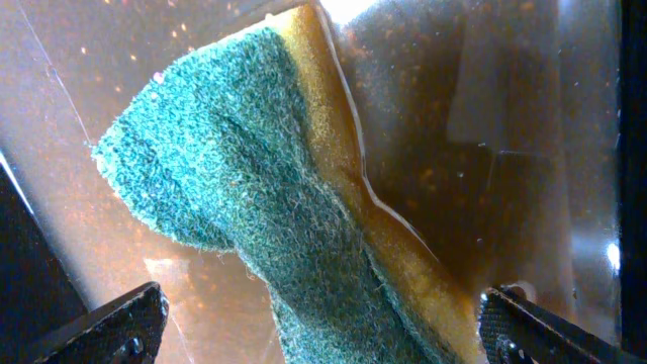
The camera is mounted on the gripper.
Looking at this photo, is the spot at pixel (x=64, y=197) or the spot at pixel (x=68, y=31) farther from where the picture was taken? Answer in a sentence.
The spot at pixel (x=64, y=197) is the more distant one.
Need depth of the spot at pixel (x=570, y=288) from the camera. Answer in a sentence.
I'd say 8.7 cm.
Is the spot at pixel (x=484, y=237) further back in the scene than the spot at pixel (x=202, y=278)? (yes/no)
no
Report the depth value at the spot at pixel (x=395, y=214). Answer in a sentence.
That's 9.1 cm.
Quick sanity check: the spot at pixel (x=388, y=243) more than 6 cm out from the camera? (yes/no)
yes
